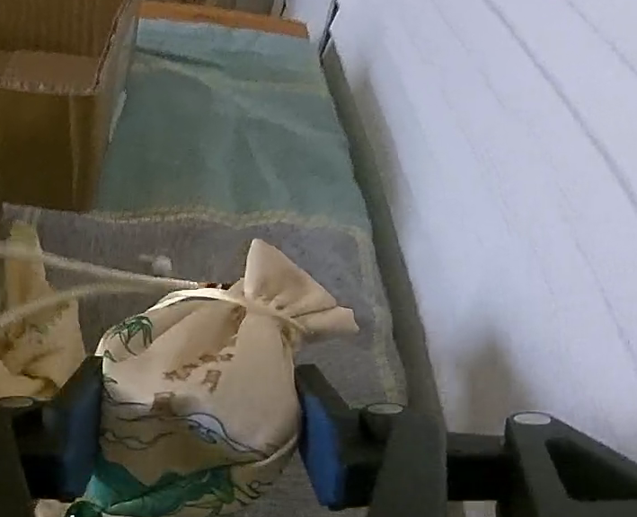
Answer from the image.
Query: Estimate the distance from the camera to the point at (162, 506). (Unit: inches)
Result: 4.9 inches.
Query: depth of the point at (490, 224)
(Unit: inches)
Result: 9.3 inches.
Query: What's the camera depth reading for the point at (403, 503), in inches?
Result: 2.9 inches.
Query: how far away is the point at (11, 164) from the camera in this shot
(Unit: inches)
Result: 9.5 inches.
